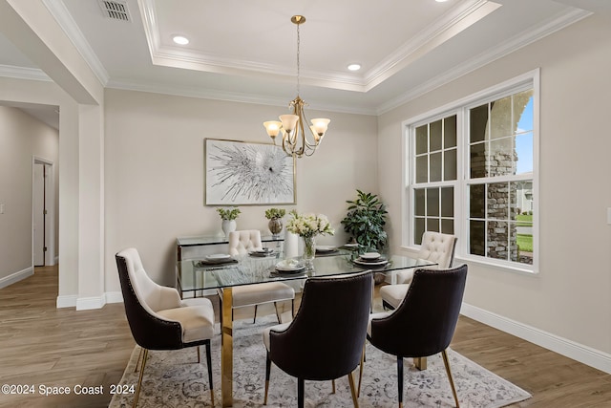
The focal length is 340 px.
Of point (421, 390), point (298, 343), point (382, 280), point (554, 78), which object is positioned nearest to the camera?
point (298, 343)

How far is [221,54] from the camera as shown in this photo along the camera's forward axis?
3.93 metres

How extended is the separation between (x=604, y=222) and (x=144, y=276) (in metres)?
3.41

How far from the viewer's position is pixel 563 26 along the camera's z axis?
2.81 metres

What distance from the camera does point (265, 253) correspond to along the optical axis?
3.24 meters

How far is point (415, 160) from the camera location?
4820 mm

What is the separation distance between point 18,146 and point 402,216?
6059mm

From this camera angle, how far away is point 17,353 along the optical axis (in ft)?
9.43

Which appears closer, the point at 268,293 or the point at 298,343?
the point at 298,343

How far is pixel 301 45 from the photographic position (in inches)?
145

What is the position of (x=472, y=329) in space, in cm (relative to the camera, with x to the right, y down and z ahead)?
(165, 124, 341)

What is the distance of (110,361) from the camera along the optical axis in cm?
271

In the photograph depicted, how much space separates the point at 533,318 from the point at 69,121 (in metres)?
5.35

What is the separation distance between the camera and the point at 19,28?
225cm

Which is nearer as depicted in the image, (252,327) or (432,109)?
(252,327)

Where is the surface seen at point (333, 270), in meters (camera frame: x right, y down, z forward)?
(0.21, 0.50, 2.56)

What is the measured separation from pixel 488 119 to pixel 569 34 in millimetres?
1018

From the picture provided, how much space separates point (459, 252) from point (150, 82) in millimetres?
4240

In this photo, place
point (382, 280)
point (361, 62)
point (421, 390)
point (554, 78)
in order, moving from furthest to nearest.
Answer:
point (382, 280), point (361, 62), point (554, 78), point (421, 390)

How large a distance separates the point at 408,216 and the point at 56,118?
6052 mm

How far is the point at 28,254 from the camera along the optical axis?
579cm

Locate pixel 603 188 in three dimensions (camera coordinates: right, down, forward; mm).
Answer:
(2221, -114, 2564)

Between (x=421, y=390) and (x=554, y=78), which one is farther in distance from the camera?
(x=554, y=78)
